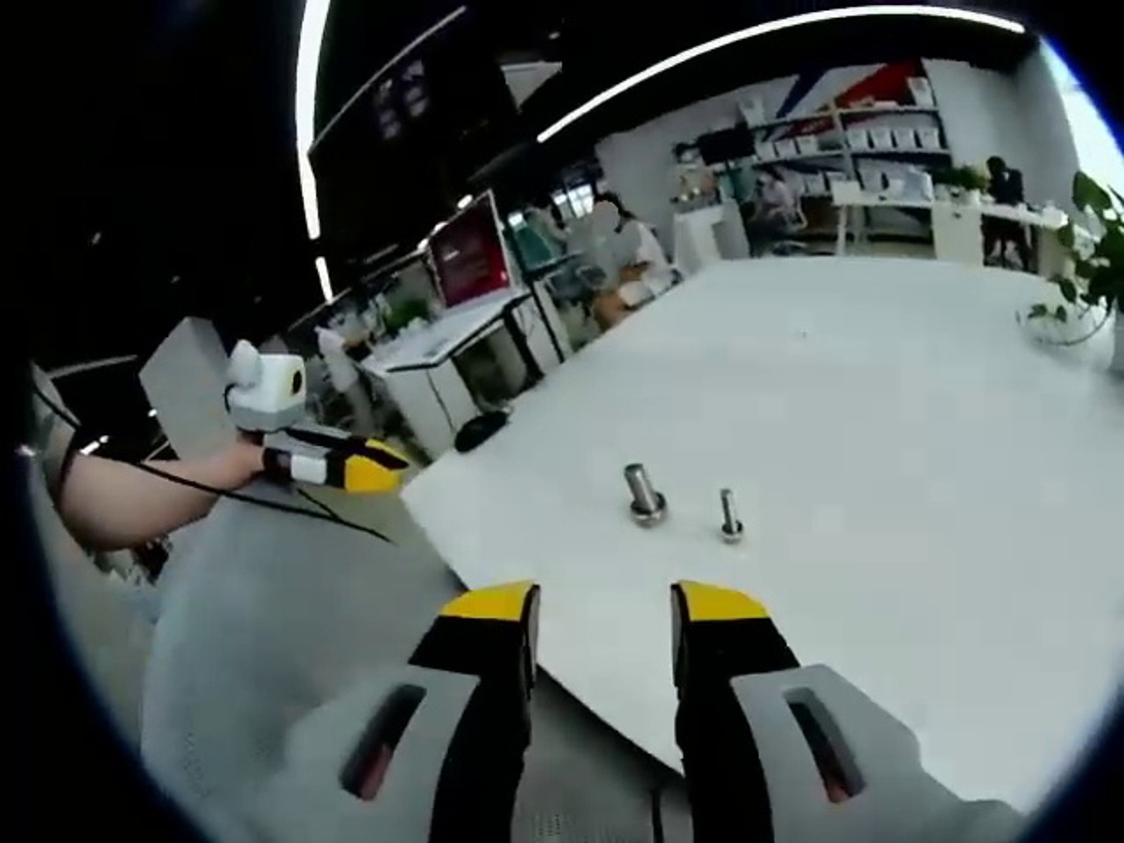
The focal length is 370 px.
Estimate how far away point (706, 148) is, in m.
3.094
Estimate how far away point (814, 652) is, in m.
0.185
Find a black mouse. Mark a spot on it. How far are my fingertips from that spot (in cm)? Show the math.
Where the fingertips would meet: at (618, 573), depth ≈ 12.8 cm
Black mouse: at (478, 429), depth ≈ 65.5 cm
Ahead = object depth − fingertip depth = 65.5 − 12.8 = 52.7 cm
Right of the fingertips ≈ -21.0 cm
Down from the fingertips ≈ -4.3 cm
Distance = √(ahead² + right² + down²) = √(52.7² + (-21.0)² + (-4.3)²) = 56.9 cm
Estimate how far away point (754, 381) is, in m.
0.489
